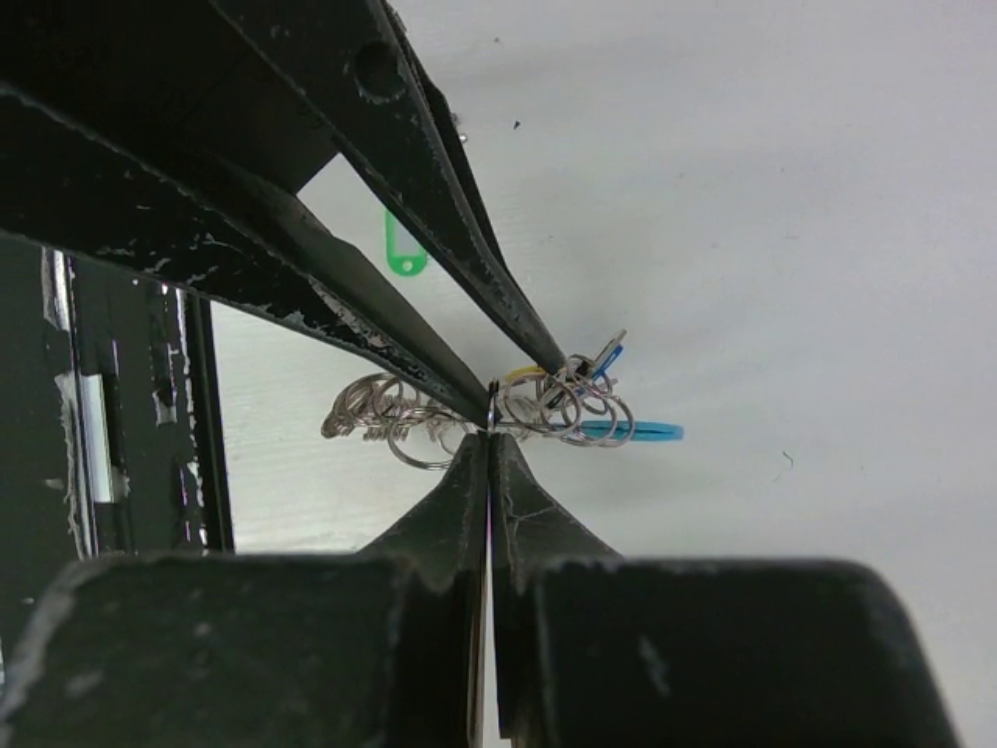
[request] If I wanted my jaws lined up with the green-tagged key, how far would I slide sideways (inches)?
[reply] 1.9 in to the left
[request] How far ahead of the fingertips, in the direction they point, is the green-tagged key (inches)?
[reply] roughly 7.0 in
